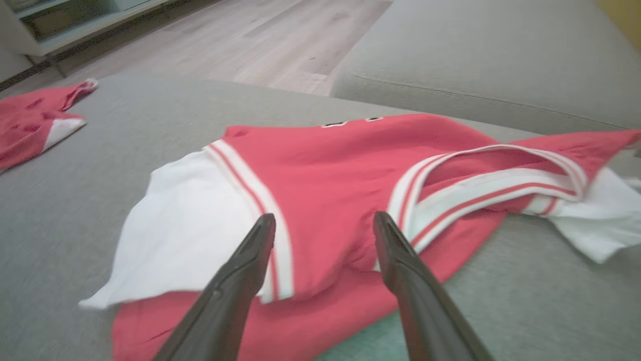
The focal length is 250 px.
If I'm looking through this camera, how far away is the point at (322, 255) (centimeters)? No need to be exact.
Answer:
Approximately 14 centimeters.
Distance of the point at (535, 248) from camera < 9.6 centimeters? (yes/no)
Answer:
no
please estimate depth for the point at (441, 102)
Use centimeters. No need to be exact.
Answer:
Roughly 39 centimeters from the viewpoint.
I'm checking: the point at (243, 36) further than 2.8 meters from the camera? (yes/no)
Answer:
no
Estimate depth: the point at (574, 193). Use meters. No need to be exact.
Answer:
0.17 meters or so.
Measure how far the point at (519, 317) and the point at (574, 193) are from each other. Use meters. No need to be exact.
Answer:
approx 0.10 meters
